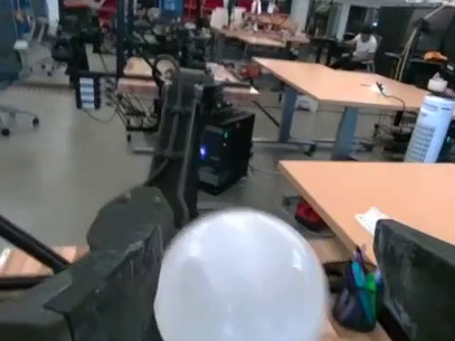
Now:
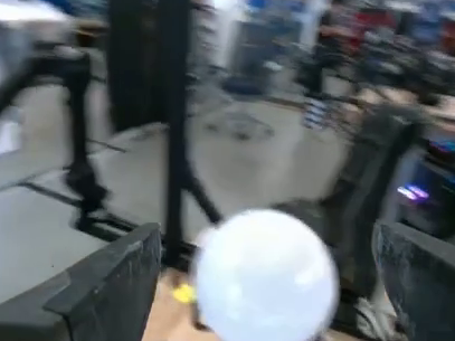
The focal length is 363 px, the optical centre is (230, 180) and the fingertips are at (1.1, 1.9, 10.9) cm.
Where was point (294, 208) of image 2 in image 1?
[134, 200]
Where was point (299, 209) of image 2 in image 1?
[142, 200]
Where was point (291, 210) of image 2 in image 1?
[135, 204]
